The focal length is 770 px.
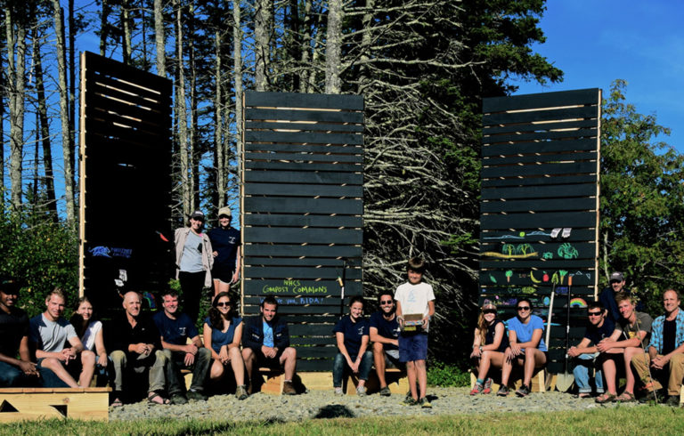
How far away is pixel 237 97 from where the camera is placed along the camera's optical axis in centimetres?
2203

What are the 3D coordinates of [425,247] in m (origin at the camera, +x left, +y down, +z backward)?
(-1.79, 0.64, -16.66)

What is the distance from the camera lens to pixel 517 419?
24.0 feet

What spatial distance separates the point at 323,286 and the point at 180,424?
15.1ft

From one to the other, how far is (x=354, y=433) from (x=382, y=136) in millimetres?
11229

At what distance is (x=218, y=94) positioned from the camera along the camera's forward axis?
2766 centimetres

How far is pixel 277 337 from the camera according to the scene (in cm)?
972

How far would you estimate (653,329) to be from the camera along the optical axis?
9273 mm

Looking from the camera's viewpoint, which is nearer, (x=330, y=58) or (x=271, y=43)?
(x=330, y=58)

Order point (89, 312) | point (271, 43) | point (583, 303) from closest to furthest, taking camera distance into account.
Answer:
point (89, 312) → point (583, 303) → point (271, 43)

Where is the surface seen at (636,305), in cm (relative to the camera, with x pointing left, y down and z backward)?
(-393, 117, -1034)

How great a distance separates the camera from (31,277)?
16844 millimetres

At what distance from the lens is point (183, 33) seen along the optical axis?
30.8 m

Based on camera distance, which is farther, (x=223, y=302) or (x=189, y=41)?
(x=189, y=41)

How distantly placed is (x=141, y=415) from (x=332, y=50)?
9176mm

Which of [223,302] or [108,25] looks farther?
[108,25]

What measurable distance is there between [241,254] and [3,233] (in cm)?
849

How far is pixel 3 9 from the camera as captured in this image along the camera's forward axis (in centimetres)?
2580

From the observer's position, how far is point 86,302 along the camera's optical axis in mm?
8875

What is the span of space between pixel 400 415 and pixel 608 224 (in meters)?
19.4

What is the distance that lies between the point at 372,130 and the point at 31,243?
8.05 m

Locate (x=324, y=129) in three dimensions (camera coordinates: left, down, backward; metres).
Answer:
(0.26, -1.31, -11.48)

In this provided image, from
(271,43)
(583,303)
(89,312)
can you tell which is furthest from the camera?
(271,43)
